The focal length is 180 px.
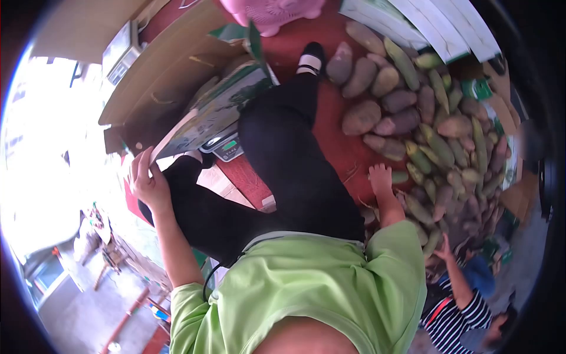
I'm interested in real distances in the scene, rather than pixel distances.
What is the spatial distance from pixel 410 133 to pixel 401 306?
665 mm

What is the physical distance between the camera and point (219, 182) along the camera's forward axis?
29.83 inches

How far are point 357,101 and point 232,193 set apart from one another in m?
0.61

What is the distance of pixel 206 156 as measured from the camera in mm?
668

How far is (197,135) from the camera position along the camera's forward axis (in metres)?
0.46

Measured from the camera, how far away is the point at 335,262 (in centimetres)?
23.1

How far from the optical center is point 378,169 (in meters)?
0.56

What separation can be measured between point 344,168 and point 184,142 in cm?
54.1

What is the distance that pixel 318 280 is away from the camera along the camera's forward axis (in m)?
0.20

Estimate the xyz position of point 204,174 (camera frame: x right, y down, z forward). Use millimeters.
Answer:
(-328, -7, 762)

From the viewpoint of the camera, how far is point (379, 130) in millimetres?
541

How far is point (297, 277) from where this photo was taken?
21.5 cm

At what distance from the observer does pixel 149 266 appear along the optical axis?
1.25m

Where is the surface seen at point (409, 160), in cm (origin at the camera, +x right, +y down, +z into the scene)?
(51.7, -6.1, 57.5)

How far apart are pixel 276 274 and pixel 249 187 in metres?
0.54

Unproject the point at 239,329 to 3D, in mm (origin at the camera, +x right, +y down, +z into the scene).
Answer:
(-47, 187, 158)

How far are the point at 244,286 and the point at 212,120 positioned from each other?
382mm
